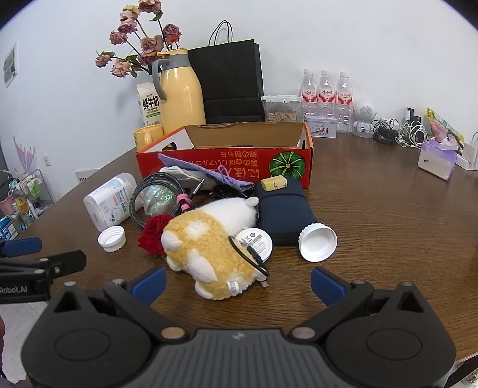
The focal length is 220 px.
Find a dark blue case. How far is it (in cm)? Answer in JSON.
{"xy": [284, 209], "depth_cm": 26.4}
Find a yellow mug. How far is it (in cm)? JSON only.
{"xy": [150, 134], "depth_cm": 57.7}
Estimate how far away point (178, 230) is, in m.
0.20
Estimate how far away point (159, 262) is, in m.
0.25
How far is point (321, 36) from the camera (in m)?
0.55
